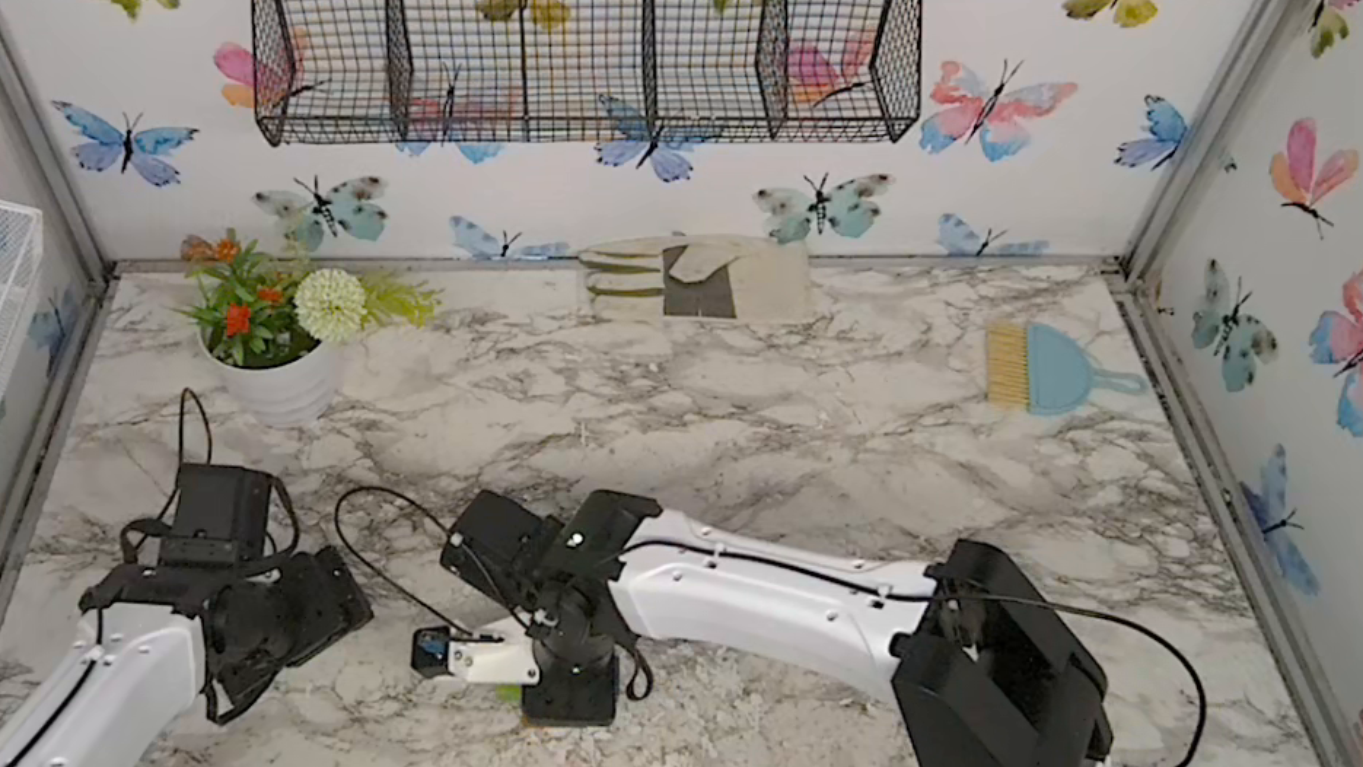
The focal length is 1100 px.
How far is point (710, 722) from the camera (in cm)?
90.6
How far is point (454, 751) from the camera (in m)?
0.889
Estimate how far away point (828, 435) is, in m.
1.093
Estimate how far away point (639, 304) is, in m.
1.187
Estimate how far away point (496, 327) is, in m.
1.182
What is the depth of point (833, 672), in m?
0.563
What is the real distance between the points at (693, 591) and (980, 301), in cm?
74.7
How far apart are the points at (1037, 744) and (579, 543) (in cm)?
26.5
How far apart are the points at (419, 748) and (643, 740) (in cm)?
18.3
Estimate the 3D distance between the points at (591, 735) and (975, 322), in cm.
62.0
